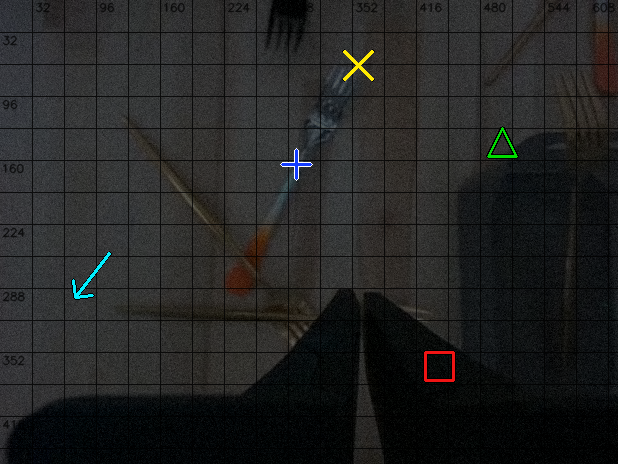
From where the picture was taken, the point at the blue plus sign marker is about 29.4 cm away.
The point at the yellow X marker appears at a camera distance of 30.1 cm.
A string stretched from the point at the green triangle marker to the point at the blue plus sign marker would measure 15.7 cm.
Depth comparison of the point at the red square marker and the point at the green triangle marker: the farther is the point at the green triangle marker.
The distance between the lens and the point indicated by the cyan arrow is 28.2 cm.
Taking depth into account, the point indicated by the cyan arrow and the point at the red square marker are 28.1 cm apart.
